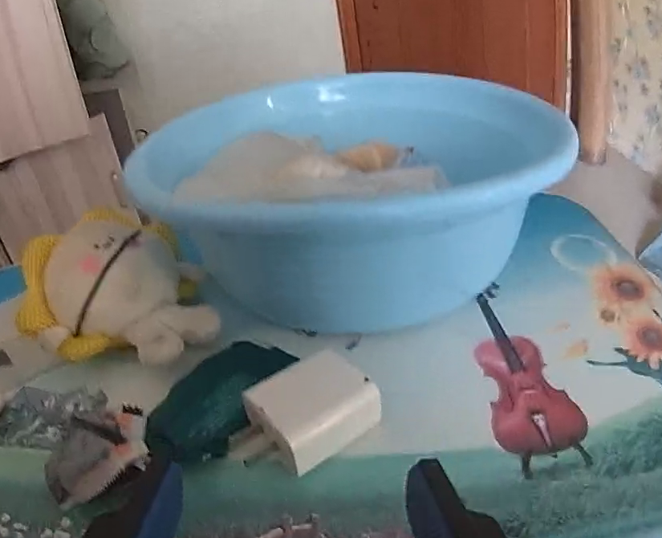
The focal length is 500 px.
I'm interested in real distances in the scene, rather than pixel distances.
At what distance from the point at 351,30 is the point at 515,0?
0.632 m

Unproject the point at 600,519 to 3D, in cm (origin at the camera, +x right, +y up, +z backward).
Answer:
(10.7, -9.2, -15.1)

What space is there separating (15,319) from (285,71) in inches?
59.74

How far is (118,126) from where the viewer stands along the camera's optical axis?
4.302 ft

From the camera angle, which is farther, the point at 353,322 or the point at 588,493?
the point at 353,322

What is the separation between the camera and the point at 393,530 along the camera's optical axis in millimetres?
162

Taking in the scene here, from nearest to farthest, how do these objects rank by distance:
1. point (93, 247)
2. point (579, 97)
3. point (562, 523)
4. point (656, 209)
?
point (562, 523), point (93, 247), point (656, 209), point (579, 97)

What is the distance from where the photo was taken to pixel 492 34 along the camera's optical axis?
160.3 centimetres

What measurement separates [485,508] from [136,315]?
0.199 meters

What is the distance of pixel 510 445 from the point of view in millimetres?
188

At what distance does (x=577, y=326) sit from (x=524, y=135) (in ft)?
0.395

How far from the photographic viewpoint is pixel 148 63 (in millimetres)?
1466

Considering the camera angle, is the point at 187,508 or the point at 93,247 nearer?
the point at 187,508

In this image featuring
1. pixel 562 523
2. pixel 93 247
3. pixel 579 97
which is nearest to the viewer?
pixel 562 523

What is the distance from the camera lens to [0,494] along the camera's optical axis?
0.603 ft

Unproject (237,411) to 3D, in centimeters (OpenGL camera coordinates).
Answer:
(-4.1, -6.3, -20.8)

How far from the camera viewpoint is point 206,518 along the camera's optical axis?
0.173m

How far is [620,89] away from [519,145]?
167.4 centimetres

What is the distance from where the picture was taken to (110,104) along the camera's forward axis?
51.23 inches

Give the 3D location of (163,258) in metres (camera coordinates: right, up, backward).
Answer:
(-0.096, 0.008, -0.274)

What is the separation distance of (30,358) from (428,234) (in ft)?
0.779

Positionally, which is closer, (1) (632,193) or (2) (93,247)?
(2) (93,247)

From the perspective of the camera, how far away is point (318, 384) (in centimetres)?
19.6
